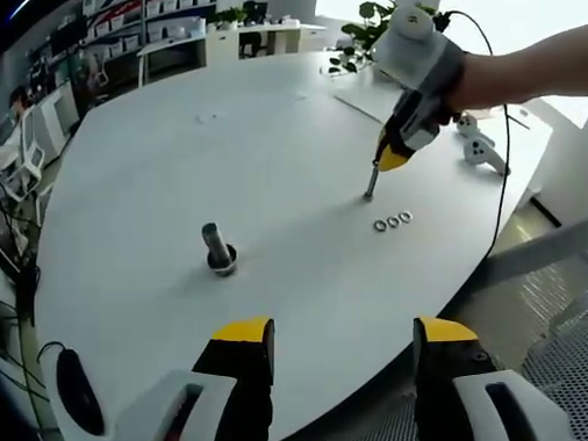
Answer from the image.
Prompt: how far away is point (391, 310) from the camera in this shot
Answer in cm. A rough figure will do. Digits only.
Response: 24

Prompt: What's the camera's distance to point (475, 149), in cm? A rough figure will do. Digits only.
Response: 43

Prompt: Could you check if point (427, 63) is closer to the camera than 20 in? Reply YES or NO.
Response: YES.

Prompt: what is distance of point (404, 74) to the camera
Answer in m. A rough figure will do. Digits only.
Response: 0.18

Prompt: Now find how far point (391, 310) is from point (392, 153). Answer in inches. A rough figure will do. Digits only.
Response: 7

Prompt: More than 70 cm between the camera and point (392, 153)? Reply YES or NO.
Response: NO.

